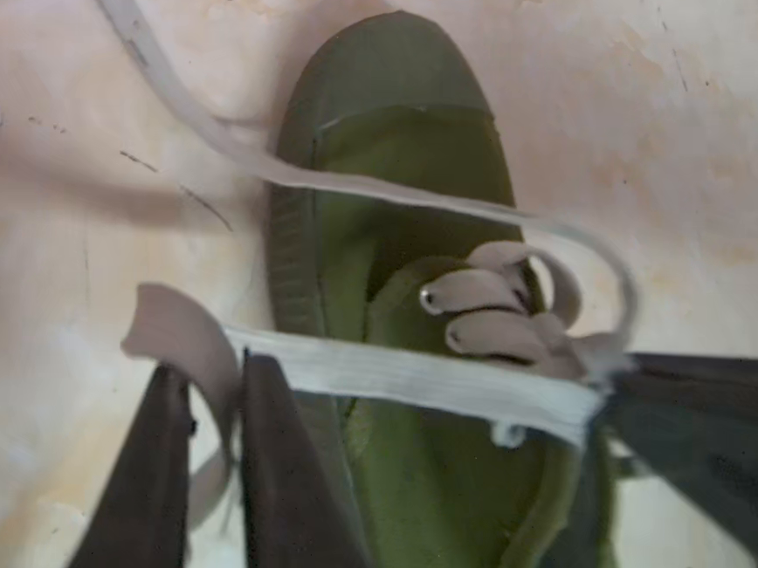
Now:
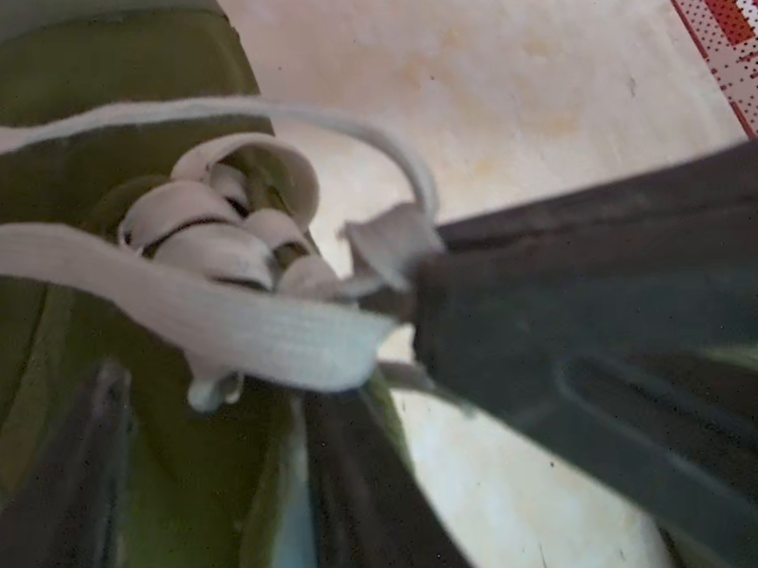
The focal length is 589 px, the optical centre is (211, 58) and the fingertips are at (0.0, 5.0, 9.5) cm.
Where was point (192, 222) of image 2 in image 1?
[492, 306]
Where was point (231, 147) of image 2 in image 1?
[522, 254]
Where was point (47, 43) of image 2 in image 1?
[374, 122]
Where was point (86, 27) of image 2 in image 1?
[400, 113]
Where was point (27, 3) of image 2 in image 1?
[362, 86]
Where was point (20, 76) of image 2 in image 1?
[356, 146]
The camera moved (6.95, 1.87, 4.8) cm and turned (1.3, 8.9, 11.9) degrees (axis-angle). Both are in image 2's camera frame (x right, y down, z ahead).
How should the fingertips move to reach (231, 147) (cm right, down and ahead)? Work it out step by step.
Same point in image 1: (522, 254)
Lens distortion: small
Without the rotation = (522, 254) rotated by (-1.3, -8.9, -11.9) degrees = (447, 199)
Shift in x = 447 - 231 = 216 px
Pixels from centre = 447 - 211 = 236 px
Depth = (focal length · move right - pixels from centre · move ahead) / shift = (589 · 6.95 - 236 · 4.8) / 216 = (4093.55 - 1132.8) / 216 = 2960.75 / 216 = 13.7 cm
Right of the camera ≈ 0.5 cm
Down from the camera ≈ 1.9 cm
Offset = (right, down, depth) - fingertips = (0.5, 1.9, 13.7) - (0.0, 5.0, 9.5) = (0.5, -3.1, 4.2) cm
Between the fingers? no
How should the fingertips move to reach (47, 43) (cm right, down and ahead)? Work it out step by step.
Same point in image 1: (374, 122)
Lens distortion: small
Without the rotation = (374, 122) rotated by (-1.3, -8.9, -11.9) degrees = (290, 109)
Shift in x = 290 - 47 = 243 px
Pixels from centre = 290 - 211 = 79 px
Depth = (focal length · move right - pixels from centre · move ahead) / shift = (589 · 6.95 - 79 · 4.8) / 243 = (4093.55 - 379.2) / 243 = 3714.35 / 243 = 15.3 cm
Right of the camera = (x - centre x) · depth / focal length = (47 - 211) · 15.3 / 589 = -4.3 cm
Down from the camera = (y - centre y) · depth / focal length = (43 - 58) · 15.3 / 589 = -0.4 cm
Offset = (right, down, depth) - fingertips = (-4.3, -0.4, 15.3) - (0.0, 5.0, 9.5) = (-4.3, -5.4, 5.8) cm
Between the fingers? no
